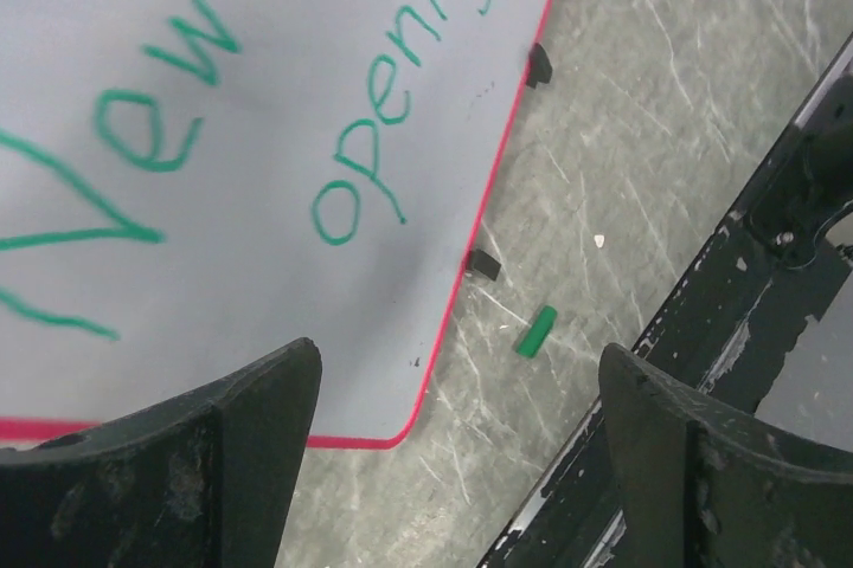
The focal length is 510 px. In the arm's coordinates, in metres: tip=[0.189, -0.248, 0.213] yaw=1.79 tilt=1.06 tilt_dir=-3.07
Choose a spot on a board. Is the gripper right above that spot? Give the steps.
Board: at (242, 148)
Going straight down, the gripper lands at: (400, 355)
Error right in the image ≈ -0.070 m
Error up in the image ≈ 0.068 m
Image right, in the arm's axes = (cos(yaw), sin(yaw)) = (cos(1.79), sin(1.79)) = (-0.217, 0.976)
Image up, in the arm's axes = (-sin(yaw), cos(yaw)) = (-0.976, -0.217)
Move = error right × image right + error up × image up = -0.070 × (-0.217, 0.976) + 0.068 × (-0.976, -0.217) = (-0.051, -0.083) m
Target = tip + move = (0.189, -0.248) + (-0.051, -0.083) = (0.138, -0.331) m
Distance to move = √((-0.051)² + (-0.083)²) = 0.097 m
Lined up (within 0.02 m)? 0.097 ≥ 0.02, so no
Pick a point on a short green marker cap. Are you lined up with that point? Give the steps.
Short green marker cap: at (531, 342)
Going straight down, the gripper lands at: (400, 355)
Error right in the image ≈ 0.099 m
Error up in the image ≈ 0.012 m
Image right, in the arm's axes = (cos(yaw), sin(yaw)) = (cos(1.79), sin(1.79)) = (-0.217, 0.976)
Image up, in the arm's axes = (-sin(yaw), cos(yaw)) = (-0.976, -0.217)
Move = error right × image right + error up × image up = 0.099 × (-0.217, 0.976) + 0.012 × (-0.976, -0.217) = (-0.033, 0.094) m
Target = tip + move = (0.189, -0.248) + (-0.033, 0.094) = (0.156, -0.154) m
Distance to move = √((-0.033)² + 0.094²) = 0.100 m
Lined up (within 0.02 m)? 0.100 ≥ 0.02, so no
